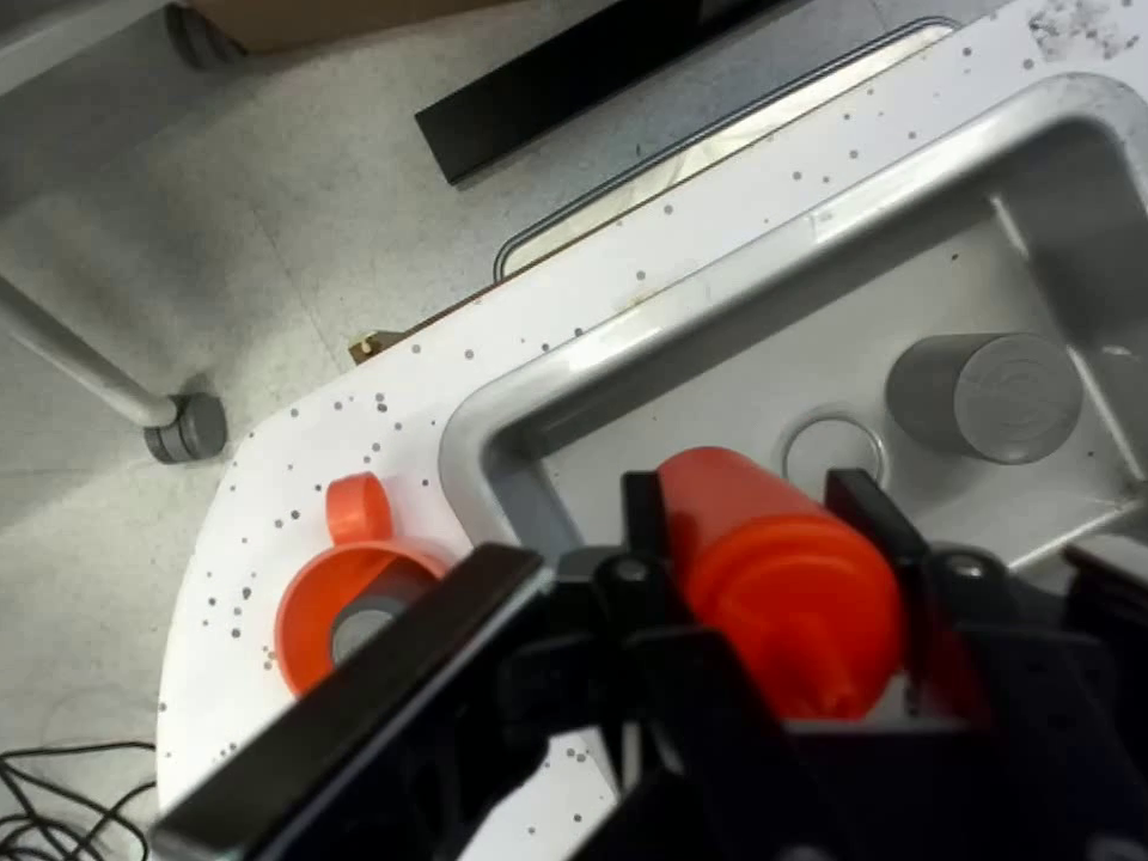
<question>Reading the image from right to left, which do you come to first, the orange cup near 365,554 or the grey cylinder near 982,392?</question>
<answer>the grey cylinder</answer>
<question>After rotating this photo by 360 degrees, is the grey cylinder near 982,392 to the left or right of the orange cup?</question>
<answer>right</answer>
